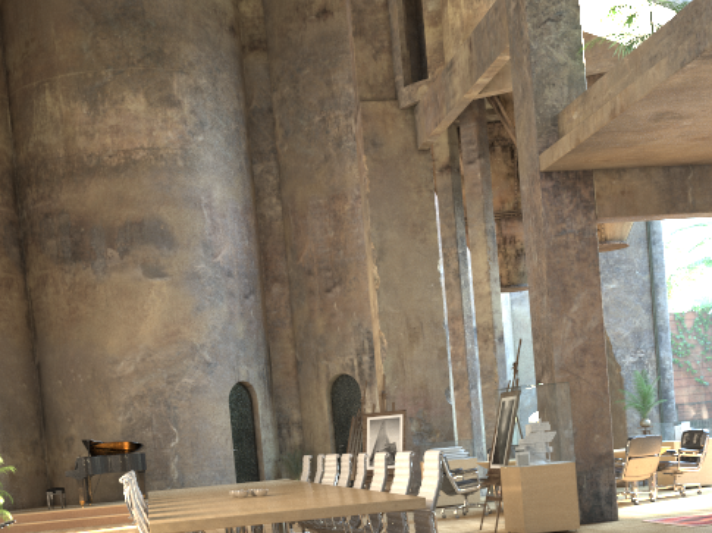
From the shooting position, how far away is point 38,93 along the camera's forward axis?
91.4 ft

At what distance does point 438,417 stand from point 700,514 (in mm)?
7608

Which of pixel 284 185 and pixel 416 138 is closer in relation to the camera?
pixel 416 138

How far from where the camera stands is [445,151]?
22.6 meters

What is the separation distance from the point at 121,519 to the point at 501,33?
11998 mm

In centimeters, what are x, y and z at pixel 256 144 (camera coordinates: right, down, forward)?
(-218, -260, 2970)

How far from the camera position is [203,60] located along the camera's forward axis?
28294 mm

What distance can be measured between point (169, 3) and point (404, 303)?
10.1 meters

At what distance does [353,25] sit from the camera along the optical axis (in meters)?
21.7

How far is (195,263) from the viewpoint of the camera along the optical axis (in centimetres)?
2732

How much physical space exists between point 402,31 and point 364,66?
2.63ft

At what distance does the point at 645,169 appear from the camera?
14.6 meters

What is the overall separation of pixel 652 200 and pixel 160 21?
1567 centimetres

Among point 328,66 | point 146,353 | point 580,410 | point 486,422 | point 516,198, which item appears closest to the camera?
point 580,410

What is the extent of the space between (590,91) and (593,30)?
2912mm

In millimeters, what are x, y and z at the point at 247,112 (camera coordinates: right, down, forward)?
(-2363, -3276, 29696)

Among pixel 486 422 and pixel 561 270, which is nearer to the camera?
pixel 561 270

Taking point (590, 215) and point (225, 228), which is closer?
point (590, 215)

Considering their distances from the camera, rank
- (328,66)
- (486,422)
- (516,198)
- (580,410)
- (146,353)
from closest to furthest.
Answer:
(580,410) < (486,422) < (516,198) < (146,353) < (328,66)

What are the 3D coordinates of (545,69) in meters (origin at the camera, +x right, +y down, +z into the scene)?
(2.05, -2.07, 14.56)

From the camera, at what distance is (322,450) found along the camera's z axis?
28.2m

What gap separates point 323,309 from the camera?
1115 inches

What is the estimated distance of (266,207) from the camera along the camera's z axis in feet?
96.9
